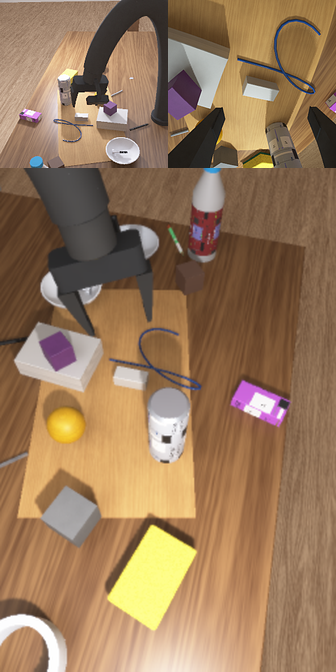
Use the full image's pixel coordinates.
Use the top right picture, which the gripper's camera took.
Question: What is the depth value of point (199, 15) in inches? Format: JSON
Answer: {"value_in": 5.8}

Question: What is the depth value of the block at (260, 88) in inches? Format: JSON
Answer: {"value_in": 7.7}

Question: What is the depth value of the can at (281, 146) in inches? Format: JSON
Answer: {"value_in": 8.8}

Question: What is the depth value of the box at (184, 55) in inches? Format: JSON
Answer: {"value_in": 5.5}

Question: What is the depth value of point (301, 37) in inches? Format: JSON
Answer: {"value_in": 7.0}

Question: What is the depth value of point (207, 101) in inches? Format: JSON
Answer: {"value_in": 7.0}

